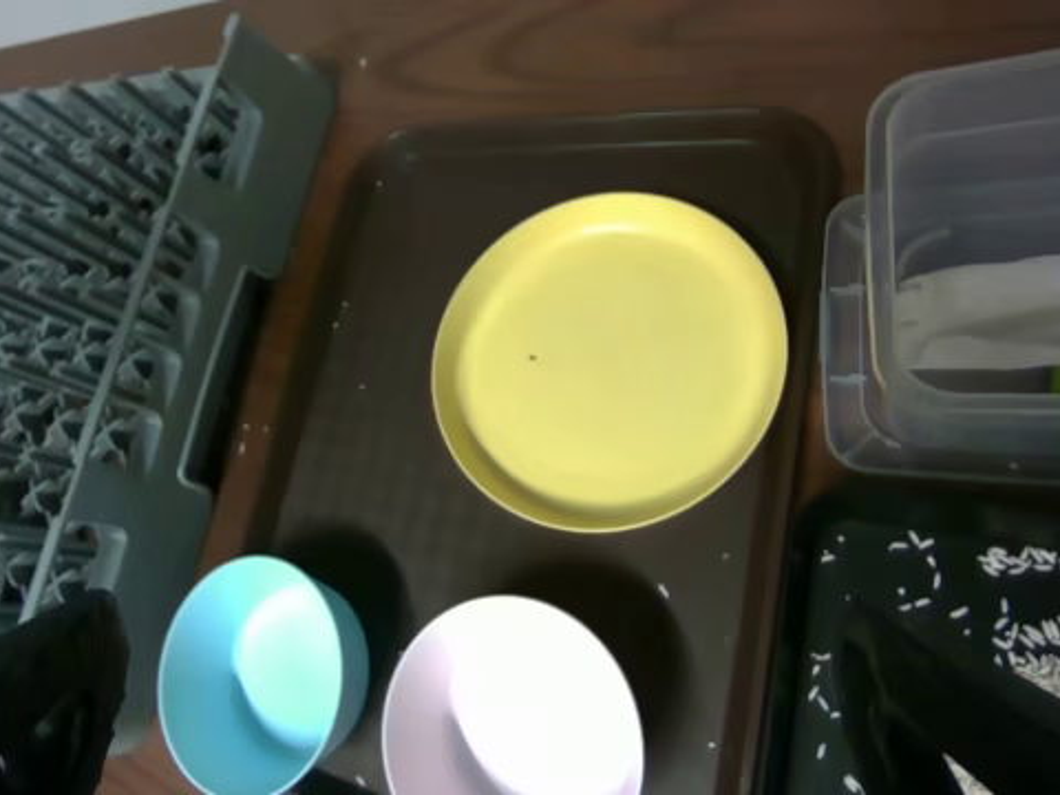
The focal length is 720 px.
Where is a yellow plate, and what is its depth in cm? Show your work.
Position in the image: (612, 345)
Opposite edges: (433, 363), (785, 363)
Span in pixels = 785 - 433 = 352 px
Physical span: about 18.4 cm
Distance = focal length * physical span / span in pixels = 720 * 18.4 / 352 = 37.6 cm
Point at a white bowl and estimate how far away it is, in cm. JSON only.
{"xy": [509, 707], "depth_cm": 35.1}
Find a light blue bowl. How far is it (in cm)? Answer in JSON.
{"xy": [263, 672], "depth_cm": 41.4}
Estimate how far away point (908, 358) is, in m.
0.313
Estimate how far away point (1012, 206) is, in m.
0.313
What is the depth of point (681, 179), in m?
0.402
